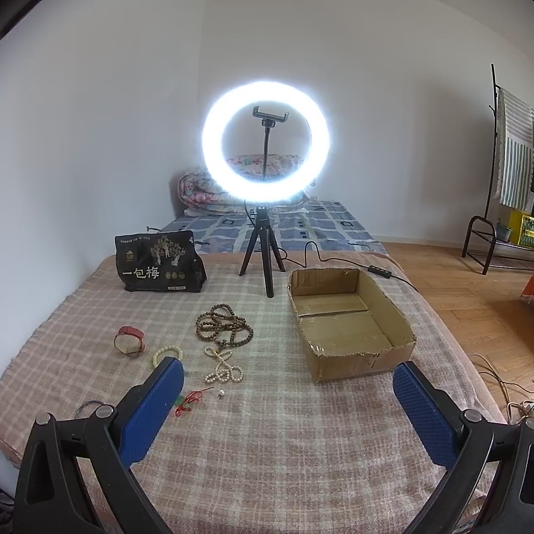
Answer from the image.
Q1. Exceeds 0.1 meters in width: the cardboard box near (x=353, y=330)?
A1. Yes

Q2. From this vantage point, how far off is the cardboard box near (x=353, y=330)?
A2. Approximately 0.454 meters

